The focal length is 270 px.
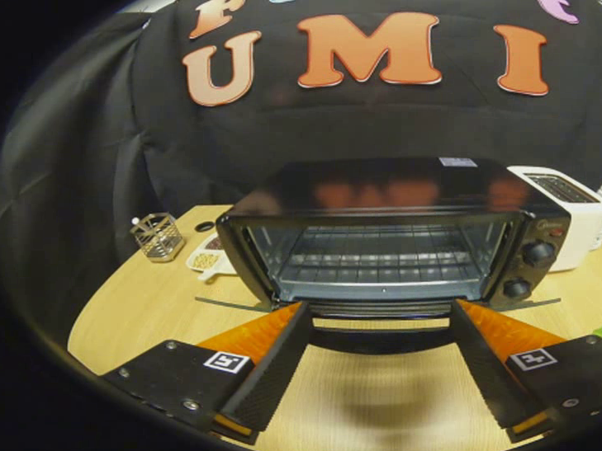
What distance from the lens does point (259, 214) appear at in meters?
0.274

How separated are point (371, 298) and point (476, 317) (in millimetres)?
240

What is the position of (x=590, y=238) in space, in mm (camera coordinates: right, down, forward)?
(420, 31, 226)

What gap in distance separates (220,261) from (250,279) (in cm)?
22.2

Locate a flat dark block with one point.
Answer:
[173, 382]

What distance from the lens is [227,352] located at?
101 millimetres

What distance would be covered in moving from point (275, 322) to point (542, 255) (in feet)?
0.848

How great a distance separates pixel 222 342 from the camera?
0.109 meters

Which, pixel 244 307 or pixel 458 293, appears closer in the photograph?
pixel 458 293

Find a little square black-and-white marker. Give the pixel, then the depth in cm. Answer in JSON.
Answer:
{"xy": [227, 361], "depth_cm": 8.6}

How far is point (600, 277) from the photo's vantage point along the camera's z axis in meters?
0.235

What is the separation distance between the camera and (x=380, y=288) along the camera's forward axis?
347 mm

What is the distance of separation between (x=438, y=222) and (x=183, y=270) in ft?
1.701

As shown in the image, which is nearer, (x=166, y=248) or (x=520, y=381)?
(x=520, y=381)

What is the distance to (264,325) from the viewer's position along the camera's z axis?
13.1 centimetres

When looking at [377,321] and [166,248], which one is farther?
[166,248]

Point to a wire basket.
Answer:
(158,236)

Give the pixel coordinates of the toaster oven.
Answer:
(391, 237)

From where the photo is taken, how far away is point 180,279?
0.523m

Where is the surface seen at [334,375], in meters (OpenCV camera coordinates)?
(0.025, 0.205, 0.276)

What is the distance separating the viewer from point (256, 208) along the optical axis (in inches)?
11.50
